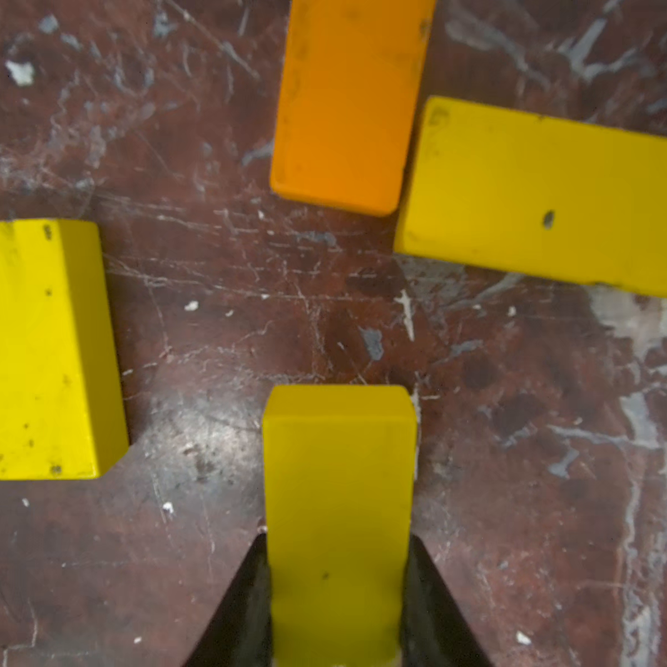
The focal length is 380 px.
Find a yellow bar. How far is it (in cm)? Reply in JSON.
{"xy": [341, 434], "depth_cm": 7.4}
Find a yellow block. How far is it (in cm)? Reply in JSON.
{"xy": [537, 195], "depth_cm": 8.0}
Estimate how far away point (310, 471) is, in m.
0.076
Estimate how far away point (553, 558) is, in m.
0.114
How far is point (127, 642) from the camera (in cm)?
12.5
